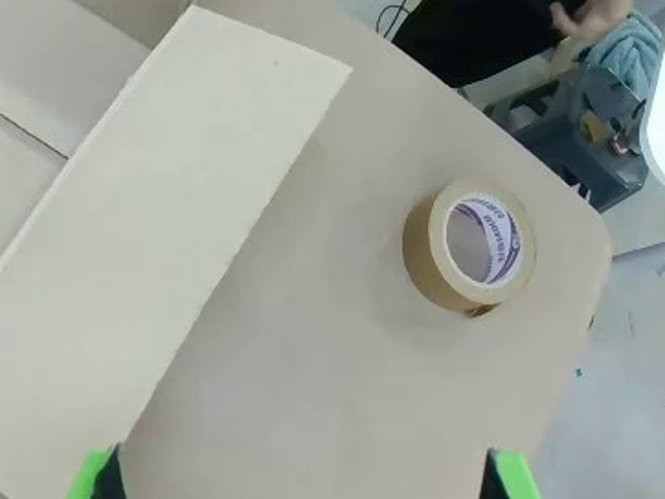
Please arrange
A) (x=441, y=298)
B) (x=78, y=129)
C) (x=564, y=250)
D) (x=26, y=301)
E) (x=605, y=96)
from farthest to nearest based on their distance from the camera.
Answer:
(x=605, y=96) > (x=564, y=250) > (x=441, y=298) > (x=78, y=129) > (x=26, y=301)

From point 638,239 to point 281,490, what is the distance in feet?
5.705

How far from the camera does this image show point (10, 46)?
1.588 ft

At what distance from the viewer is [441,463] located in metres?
0.547

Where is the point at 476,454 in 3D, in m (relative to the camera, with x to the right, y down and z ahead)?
(0.132, 0.182, 0.561)

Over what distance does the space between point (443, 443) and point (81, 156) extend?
1.242 ft

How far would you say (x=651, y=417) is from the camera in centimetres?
180.5

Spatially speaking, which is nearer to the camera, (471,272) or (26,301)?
(26,301)

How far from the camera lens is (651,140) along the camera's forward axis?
754 mm

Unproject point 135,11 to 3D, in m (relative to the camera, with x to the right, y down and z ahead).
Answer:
(-0.156, -0.194, 0.491)

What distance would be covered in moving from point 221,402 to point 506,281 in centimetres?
25.8

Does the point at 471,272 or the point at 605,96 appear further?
the point at 605,96

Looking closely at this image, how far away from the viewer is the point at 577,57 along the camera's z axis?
163.6cm

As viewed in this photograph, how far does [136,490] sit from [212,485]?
0.058 meters

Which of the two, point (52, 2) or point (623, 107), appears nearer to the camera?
point (52, 2)

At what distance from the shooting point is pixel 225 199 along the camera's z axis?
1.273 feet

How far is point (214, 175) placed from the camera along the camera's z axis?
394 millimetres

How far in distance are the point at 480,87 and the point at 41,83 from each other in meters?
1.509

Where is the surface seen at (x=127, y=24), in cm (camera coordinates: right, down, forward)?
(-16.8, -19.1, 51.0)

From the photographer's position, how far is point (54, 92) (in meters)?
0.491

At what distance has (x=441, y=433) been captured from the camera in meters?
0.553

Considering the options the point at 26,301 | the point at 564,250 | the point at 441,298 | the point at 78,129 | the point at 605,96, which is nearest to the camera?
the point at 26,301

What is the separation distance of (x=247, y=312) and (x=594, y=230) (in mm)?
384
